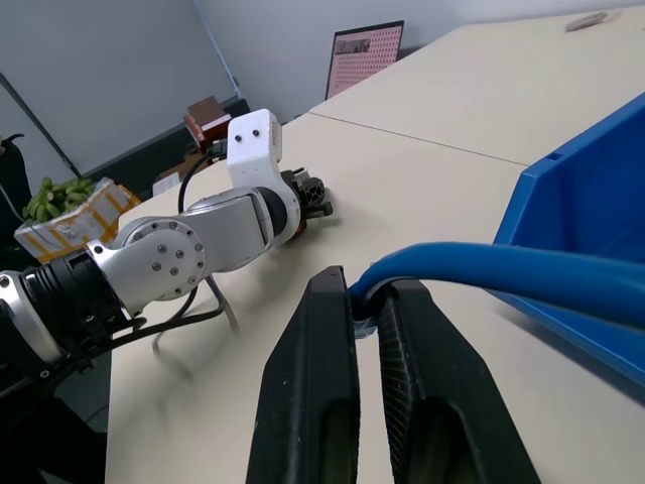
- What depth does the camera see point x=42, y=356 at? Roughly is fine. Say it as you would aloud.
- Twenty-three centimetres.
- Find the depth of point x=67, y=257. Roughly is fine. Say it as you would aloud.
- Twenty-five centimetres.
- Distance between point x=67, y=257 and point x=272, y=176 please
Roughly is fine. Say it as you would aloud.
- Seventeen centimetres.
- Which is at less depth: point x=33, y=291 or point x=272, y=176?
- Point x=33, y=291.
- Checking: how far is point x=553, y=370 from my camera right now? Roughly is fine. Say it as you would aloud.
- Twenty centimetres.
- How far from the camera would you say point x=80, y=326 is? Roughly is fine. Say it as you would aloud.
- Twenty-four centimetres.
- Looking at this photo, what's the depth of point x=499, y=161? Roughly is fine. Say it as you would aloud.
- Thirty-seven centimetres.
